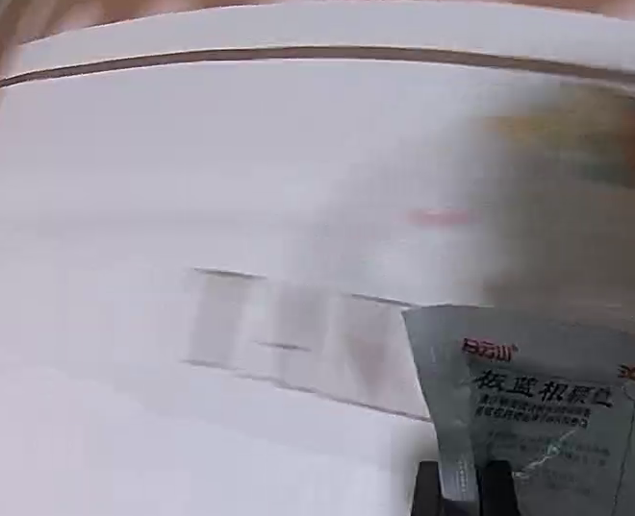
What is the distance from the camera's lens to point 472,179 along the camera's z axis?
175 millimetres

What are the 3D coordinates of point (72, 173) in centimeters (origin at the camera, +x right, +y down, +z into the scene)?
(-11.1, -3.9, 24.8)

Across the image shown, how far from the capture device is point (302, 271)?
0.619ft

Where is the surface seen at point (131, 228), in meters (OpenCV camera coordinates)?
(-0.073, -0.013, 0.224)

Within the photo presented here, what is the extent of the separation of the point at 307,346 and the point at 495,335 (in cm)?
8.2

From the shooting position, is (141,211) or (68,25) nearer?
(141,211)

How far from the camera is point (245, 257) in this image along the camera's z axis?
199mm

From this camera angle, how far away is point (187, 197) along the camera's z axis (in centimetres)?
21.6

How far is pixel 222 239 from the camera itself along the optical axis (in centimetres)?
20.4

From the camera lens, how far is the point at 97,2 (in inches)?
11.22

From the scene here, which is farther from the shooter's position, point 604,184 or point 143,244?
point 143,244

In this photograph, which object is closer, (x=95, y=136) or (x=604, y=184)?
(x=604, y=184)

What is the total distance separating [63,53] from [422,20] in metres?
0.193

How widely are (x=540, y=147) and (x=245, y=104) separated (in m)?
0.109

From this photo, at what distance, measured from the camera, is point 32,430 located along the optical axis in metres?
0.222

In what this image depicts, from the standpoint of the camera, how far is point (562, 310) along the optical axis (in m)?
0.153

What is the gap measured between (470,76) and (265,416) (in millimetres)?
129

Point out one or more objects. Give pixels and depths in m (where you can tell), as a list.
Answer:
- worktop (145, 402): 0.200 m
- grey sachet (554, 430)
